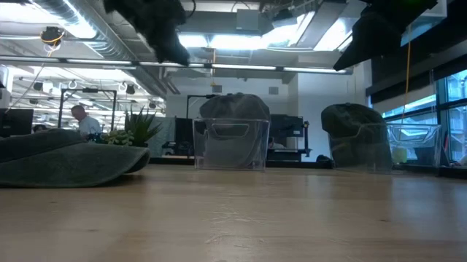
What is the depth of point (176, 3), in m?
0.524
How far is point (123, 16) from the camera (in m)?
0.519
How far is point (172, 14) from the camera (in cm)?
52.4
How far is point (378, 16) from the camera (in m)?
0.294
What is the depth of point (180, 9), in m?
0.523
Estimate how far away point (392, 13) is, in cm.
33.0
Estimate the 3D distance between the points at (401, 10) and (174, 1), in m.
0.428
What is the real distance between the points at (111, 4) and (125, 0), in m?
0.036
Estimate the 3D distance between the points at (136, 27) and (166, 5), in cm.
11.4
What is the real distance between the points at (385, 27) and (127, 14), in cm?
48.1
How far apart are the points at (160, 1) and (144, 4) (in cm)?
9.7
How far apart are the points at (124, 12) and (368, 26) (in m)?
0.471
